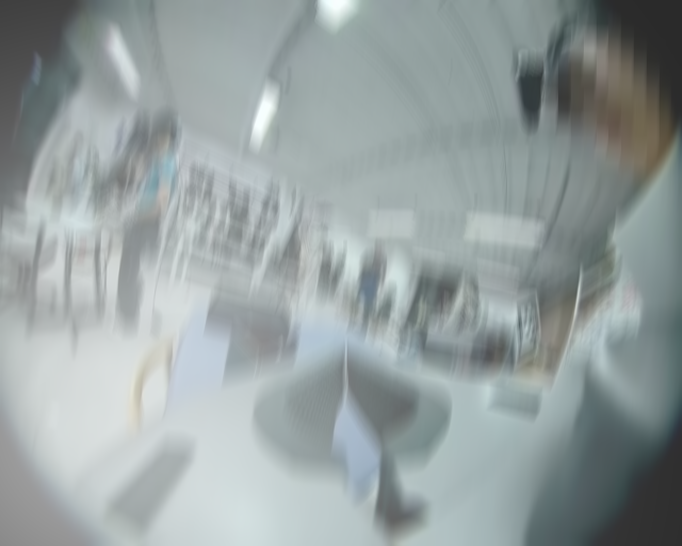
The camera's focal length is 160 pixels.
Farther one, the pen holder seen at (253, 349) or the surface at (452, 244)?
The surface at (452, 244).
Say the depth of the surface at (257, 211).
Approx. 3.11 m.
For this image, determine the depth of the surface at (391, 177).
Approx. 2.43 m.
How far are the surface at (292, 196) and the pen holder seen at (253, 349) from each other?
Approx. 4.28 m.
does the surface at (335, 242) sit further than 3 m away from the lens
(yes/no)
Yes.
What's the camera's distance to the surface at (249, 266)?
Approx. 3.89 m.
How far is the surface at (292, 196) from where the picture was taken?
Approx. 3.79 m.
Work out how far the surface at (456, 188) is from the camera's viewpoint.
Approx. 1.93 m.
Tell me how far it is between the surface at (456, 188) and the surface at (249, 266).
Approx. 4.70 m.
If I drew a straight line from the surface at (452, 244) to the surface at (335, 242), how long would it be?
Approx. 3.56 m.
